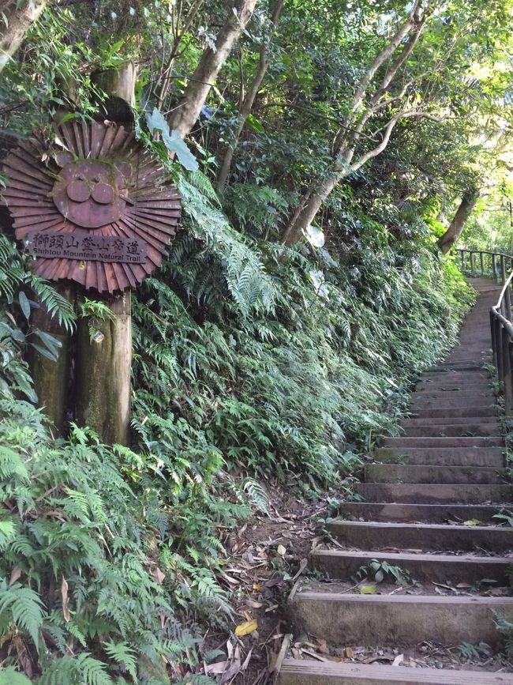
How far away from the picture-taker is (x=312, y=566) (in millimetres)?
3283

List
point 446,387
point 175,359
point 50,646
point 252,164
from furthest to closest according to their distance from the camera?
point 446,387 → point 252,164 → point 175,359 → point 50,646

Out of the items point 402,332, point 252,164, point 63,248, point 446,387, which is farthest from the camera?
point 402,332

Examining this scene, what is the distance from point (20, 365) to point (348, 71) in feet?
18.7

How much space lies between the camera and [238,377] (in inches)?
178

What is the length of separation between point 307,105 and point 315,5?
3.64 feet

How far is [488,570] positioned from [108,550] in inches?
84.8

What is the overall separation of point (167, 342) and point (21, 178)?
4.86 feet

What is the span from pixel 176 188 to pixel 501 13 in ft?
19.9

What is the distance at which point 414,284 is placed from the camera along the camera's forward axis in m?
10.8

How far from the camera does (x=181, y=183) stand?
392 centimetres

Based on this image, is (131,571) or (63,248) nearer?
(131,571)

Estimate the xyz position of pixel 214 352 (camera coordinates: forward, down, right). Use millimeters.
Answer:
(4309, 84, -347)

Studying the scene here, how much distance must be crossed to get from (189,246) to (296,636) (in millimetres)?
2908

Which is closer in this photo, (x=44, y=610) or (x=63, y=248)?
(x=44, y=610)

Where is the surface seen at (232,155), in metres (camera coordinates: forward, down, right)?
(5.61, -2.00, -0.26)

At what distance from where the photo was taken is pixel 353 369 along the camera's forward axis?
653 cm

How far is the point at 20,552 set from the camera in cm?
205

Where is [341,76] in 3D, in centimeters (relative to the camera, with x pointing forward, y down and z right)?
(663, -336, 107)

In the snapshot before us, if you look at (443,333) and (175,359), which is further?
(443,333)

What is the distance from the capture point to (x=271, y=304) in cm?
523

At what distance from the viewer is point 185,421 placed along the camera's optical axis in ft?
12.1

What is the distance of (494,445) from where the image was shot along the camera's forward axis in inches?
187
